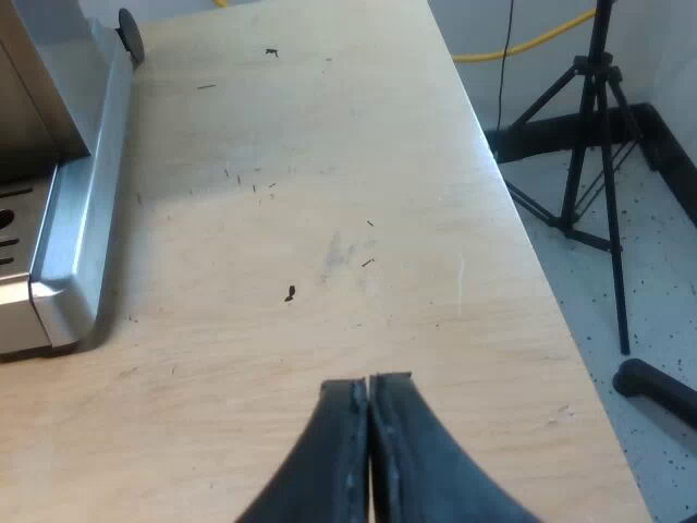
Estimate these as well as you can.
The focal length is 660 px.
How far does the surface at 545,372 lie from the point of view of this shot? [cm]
38.0

